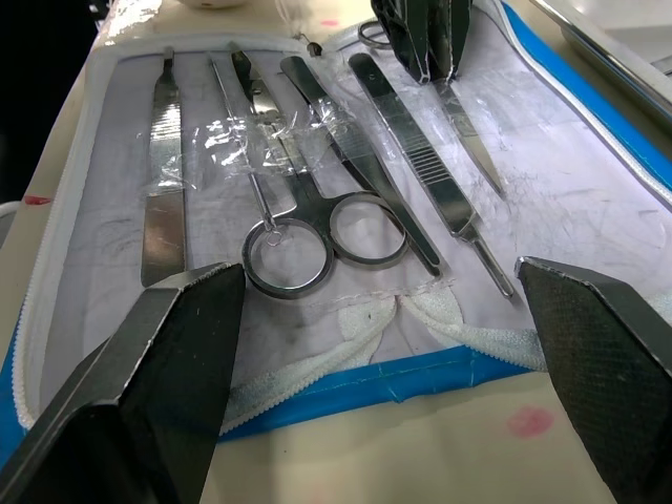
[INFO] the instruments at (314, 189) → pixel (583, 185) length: 3.0 inches
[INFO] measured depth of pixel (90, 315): 3.7 inches
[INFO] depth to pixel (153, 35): 7.7 inches
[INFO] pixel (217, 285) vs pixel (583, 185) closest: Pixel (217, 285)
